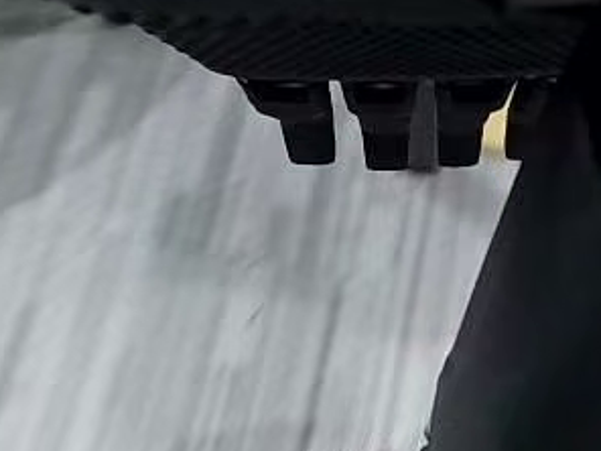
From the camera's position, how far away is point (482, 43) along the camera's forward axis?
6.5 centimetres

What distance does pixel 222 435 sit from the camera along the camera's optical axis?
589mm

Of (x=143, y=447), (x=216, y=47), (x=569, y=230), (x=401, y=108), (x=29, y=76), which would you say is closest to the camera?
(x=569, y=230)

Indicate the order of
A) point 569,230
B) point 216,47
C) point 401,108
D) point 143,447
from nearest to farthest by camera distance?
1. point 569,230
2. point 216,47
3. point 401,108
4. point 143,447

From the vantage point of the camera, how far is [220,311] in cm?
63.5

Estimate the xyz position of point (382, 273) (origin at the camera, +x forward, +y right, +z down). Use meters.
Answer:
(0.626, 0.084, 0.050)

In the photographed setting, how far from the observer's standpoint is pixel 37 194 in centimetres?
70.7

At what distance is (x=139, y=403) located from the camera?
613mm

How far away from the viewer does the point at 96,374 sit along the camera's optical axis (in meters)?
0.629

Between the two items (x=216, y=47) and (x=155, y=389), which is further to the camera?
(x=155, y=389)

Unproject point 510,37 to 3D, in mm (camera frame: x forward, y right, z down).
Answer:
(63, 22, -20)

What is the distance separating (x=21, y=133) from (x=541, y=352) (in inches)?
29.81

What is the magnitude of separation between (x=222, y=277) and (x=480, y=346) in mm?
594

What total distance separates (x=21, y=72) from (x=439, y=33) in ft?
2.559

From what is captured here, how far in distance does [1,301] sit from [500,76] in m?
0.676

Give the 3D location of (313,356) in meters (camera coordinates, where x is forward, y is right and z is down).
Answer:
(0.605, 0.014, 0.128)

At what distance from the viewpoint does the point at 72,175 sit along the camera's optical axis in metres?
0.710

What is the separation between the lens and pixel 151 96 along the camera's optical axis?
73.3 centimetres

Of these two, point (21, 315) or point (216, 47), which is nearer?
point (216, 47)

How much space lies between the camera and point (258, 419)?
590 mm

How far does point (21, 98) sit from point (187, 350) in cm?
34.4

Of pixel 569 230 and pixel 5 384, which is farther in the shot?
pixel 5 384

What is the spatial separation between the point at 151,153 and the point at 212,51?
64.5 centimetres
